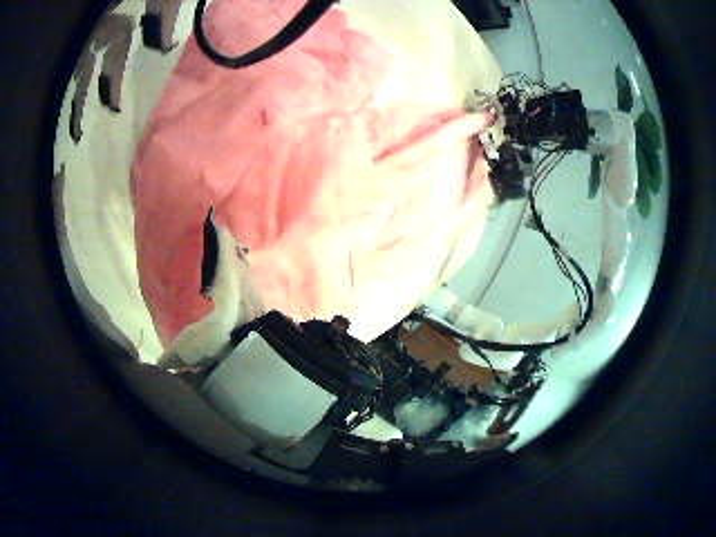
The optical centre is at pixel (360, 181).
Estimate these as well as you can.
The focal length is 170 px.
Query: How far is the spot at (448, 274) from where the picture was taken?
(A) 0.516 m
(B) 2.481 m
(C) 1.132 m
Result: A
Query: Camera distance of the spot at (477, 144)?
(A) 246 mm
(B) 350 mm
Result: B
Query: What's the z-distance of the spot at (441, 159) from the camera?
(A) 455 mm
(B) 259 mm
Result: B
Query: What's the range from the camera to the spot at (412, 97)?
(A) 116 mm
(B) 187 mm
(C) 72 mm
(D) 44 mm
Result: B
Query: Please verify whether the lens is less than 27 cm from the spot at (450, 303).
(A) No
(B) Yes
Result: A
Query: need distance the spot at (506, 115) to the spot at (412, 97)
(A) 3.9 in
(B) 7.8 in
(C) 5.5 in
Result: B
